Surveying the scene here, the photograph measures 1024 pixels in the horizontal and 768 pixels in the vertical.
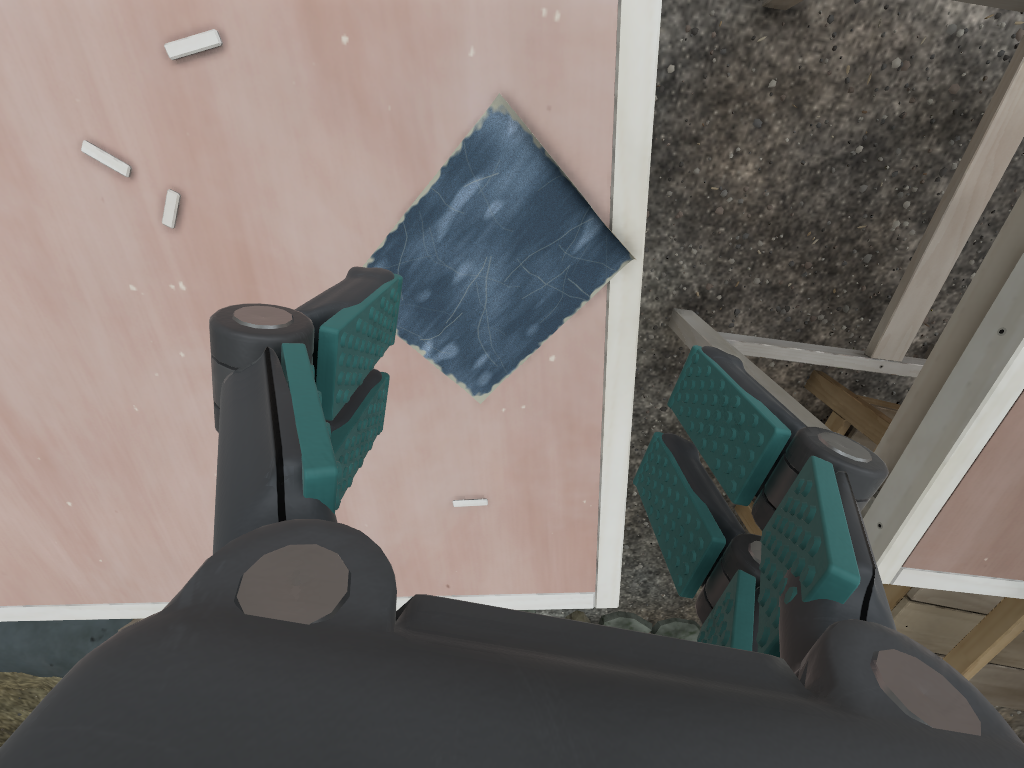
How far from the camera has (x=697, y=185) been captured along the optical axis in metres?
0.86

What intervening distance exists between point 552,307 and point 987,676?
3.565 ft

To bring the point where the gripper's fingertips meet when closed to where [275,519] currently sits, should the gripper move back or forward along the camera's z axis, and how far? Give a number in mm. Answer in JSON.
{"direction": "back", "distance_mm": 80}

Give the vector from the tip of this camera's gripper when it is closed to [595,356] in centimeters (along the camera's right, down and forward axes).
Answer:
(5.1, -2.5, 18.3)

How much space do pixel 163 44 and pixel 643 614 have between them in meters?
1.54

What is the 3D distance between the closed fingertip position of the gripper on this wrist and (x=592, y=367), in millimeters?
194

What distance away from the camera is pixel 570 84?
245 millimetres

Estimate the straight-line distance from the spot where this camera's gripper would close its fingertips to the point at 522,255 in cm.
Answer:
17.6

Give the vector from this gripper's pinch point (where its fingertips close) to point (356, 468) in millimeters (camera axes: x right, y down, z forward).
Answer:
(-46, 16, -9)

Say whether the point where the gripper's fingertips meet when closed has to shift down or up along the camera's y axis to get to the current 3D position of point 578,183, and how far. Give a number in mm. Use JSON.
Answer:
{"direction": "up", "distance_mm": 122}

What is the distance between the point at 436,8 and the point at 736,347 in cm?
77.1

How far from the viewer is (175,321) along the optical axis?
0.31 meters

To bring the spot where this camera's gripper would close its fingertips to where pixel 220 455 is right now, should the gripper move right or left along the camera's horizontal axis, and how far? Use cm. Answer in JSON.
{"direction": "left", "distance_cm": 4.3}

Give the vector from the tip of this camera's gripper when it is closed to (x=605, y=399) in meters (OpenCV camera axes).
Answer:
(0.061, 0.005, 0.197)

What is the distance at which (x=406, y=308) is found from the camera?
29.9 centimetres

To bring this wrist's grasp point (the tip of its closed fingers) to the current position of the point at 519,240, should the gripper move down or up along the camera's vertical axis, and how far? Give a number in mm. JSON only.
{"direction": "up", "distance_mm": 93}

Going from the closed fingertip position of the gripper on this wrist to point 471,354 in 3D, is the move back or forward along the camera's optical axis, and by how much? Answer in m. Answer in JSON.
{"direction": "forward", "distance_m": 0.183}

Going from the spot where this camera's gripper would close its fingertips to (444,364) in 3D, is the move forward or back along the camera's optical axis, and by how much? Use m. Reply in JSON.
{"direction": "forward", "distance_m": 0.186}

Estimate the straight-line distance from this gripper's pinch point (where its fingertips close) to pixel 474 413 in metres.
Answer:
0.21

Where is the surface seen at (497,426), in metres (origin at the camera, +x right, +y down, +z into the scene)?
(-0.011, 0.031, 0.337)
